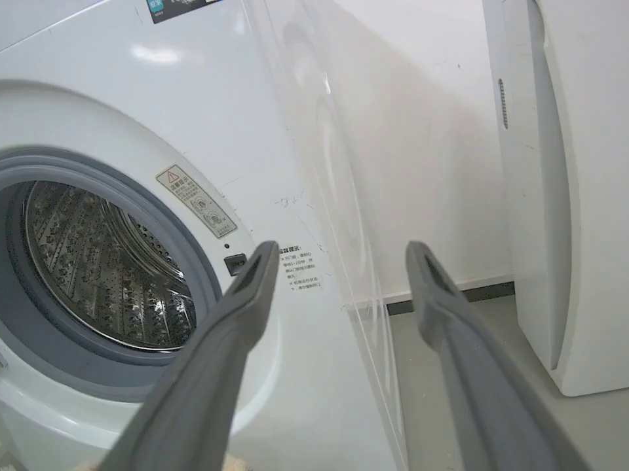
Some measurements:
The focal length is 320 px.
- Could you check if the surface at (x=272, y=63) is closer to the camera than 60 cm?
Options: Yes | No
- Yes
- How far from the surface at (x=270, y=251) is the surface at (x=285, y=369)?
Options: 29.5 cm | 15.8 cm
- 29.5 cm
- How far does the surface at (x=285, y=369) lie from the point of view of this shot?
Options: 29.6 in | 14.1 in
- 14.1 in
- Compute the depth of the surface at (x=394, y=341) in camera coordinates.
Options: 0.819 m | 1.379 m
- 0.819 m
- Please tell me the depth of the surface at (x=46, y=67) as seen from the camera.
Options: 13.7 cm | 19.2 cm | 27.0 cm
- 27.0 cm
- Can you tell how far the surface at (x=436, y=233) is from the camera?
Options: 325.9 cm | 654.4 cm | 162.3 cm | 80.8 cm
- 80.8 cm
